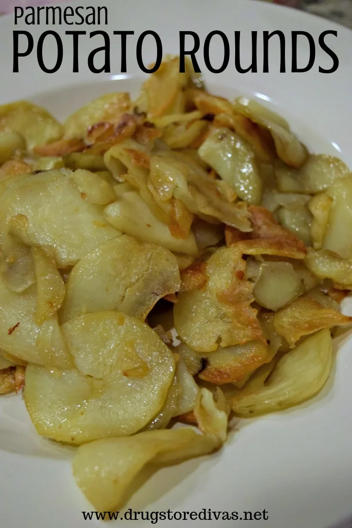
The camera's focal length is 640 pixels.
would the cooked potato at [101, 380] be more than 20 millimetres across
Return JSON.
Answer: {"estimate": true}
